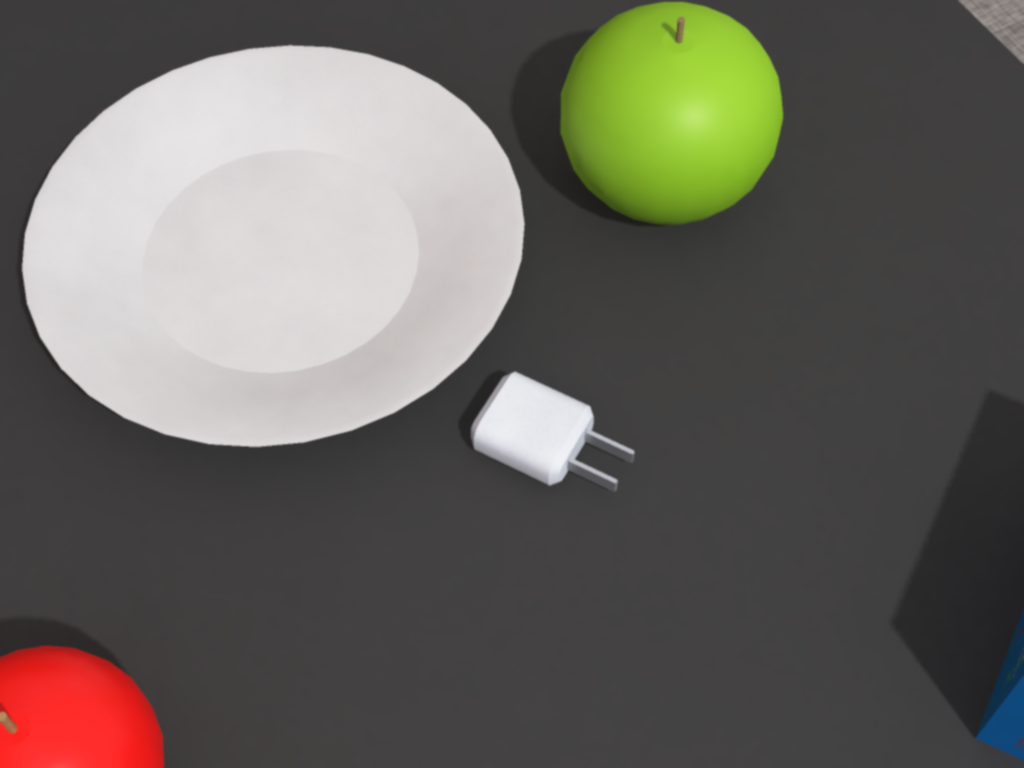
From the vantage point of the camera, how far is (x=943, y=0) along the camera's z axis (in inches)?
25.27

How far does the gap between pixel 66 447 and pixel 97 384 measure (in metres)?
0.028

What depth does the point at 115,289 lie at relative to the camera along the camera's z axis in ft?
1.828

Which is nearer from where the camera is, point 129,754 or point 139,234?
point 129,754

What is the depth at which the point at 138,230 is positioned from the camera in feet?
1.885

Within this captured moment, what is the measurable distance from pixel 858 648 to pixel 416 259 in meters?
0.213

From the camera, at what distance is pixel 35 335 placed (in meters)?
0.557

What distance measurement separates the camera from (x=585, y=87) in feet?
1.761

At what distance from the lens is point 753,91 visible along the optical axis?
530 millimetres

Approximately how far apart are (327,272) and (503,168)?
0.077 meters

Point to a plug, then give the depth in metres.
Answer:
(540, 432), 0.514 metres

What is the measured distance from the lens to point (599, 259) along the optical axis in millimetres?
573

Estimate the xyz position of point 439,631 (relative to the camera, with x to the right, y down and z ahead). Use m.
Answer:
(-0.024, 0.081, 0.495)

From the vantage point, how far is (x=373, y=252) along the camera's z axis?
1.871 ft

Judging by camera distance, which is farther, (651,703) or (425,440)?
(425,440)

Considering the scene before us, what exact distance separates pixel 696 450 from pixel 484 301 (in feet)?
0.300

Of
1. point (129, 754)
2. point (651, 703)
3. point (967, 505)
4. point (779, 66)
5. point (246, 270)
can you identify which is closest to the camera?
point (129, 754)

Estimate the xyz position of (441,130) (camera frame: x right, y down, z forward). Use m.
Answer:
(-0.027, -0.098, 0.586)
